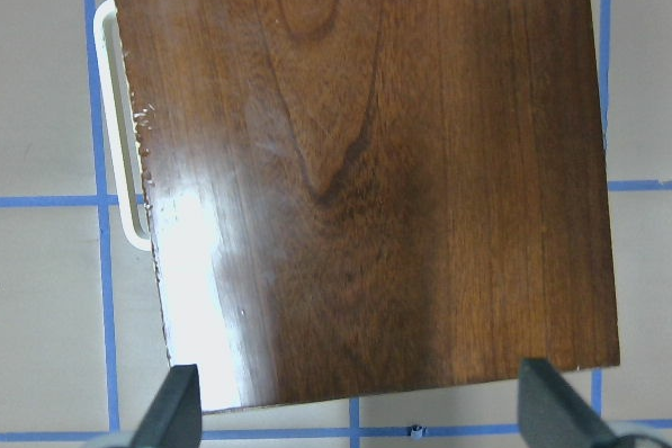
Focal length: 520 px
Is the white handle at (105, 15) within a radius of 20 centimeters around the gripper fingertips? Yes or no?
No.
